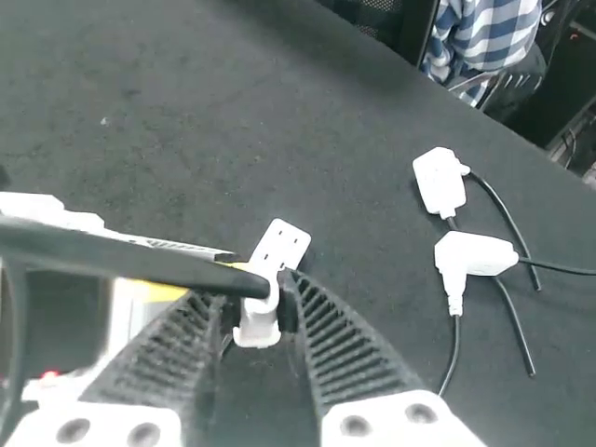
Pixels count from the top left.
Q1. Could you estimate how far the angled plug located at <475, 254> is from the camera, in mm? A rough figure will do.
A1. 295 millimeters

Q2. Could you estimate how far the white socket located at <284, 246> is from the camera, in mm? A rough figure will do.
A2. 277 millimeters

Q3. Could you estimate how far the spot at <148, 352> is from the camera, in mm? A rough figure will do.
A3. 89 millimeters

